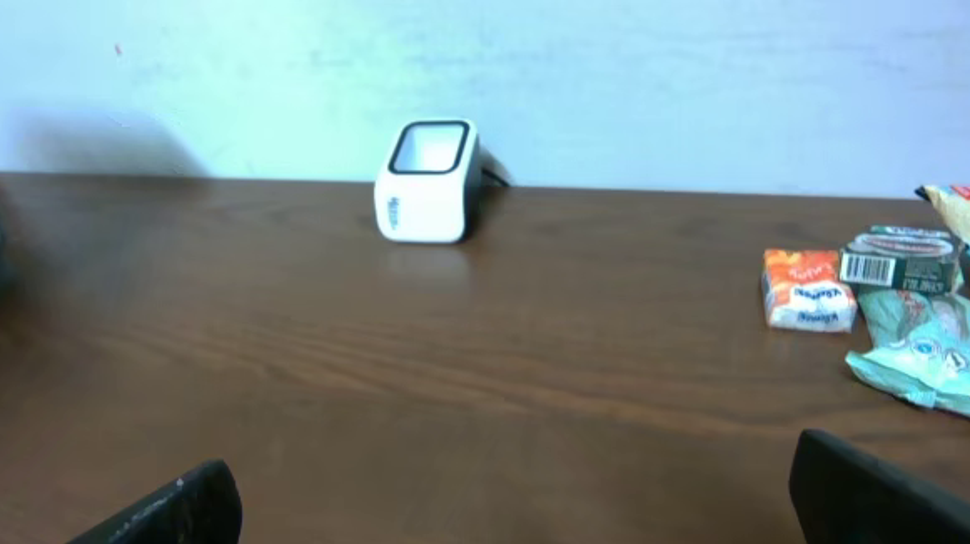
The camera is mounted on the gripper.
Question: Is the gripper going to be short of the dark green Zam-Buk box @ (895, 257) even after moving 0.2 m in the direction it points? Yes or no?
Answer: yes

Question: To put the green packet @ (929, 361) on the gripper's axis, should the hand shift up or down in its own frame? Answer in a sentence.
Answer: In the tool frame, the vertical direction toward the green packet @ (929, 361) is down.

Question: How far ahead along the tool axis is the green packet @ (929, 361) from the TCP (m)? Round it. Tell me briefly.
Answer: Something like 0.19 m.

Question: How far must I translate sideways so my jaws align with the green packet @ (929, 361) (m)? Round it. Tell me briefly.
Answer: Probably 0.24 m to the right.

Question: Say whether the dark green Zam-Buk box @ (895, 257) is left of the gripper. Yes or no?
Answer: no

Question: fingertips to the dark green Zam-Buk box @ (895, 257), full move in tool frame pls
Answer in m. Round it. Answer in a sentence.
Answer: Move 0.26 m to the right, 0.05 m down and 0.26 m forward.

